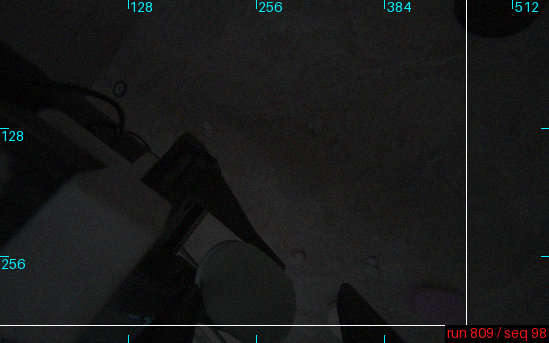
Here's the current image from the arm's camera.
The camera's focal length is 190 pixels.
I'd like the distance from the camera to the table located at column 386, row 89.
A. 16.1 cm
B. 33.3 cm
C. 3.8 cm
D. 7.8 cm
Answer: B.
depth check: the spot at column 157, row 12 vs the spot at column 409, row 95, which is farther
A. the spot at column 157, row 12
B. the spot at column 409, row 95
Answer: A.
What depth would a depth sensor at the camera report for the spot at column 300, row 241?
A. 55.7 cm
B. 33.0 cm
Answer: B.
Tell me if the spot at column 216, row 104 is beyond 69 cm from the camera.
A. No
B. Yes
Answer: A.
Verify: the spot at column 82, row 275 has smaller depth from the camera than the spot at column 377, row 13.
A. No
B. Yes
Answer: B.
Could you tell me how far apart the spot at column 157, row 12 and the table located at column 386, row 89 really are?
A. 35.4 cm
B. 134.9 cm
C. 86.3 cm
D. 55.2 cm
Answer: D.
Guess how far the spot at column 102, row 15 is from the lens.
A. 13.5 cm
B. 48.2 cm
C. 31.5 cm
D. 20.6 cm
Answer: B.
